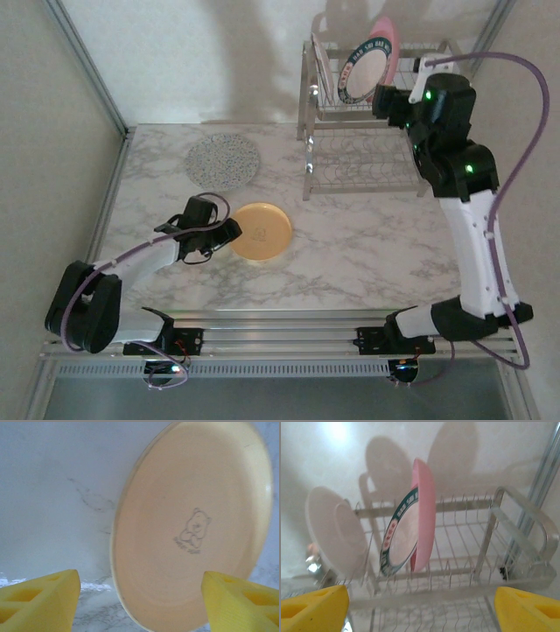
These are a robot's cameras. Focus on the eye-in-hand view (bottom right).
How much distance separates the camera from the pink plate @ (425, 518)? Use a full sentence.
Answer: The estimated depth of the pink plate @ (425, 518) from the camera is 8.5 inches.
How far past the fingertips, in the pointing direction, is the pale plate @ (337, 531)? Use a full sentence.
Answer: Projected onto the approach axis, the distance from the fingertips to the pale plate @ (337, 531) comes to 7.0 inches.
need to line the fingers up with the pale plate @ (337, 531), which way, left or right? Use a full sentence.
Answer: From the hand's current position, the pale plate @ (337, 531) is to the left.
